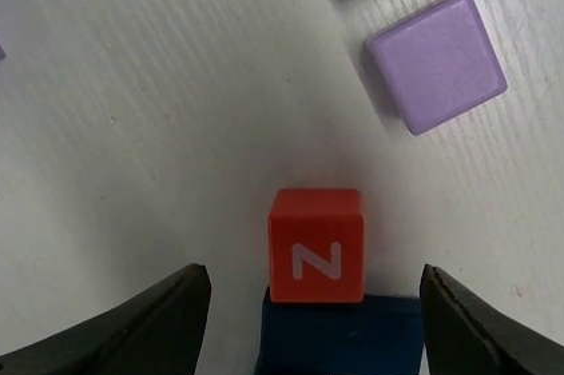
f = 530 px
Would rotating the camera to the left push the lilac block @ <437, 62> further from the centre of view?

yes

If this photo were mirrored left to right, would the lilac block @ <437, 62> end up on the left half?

yes

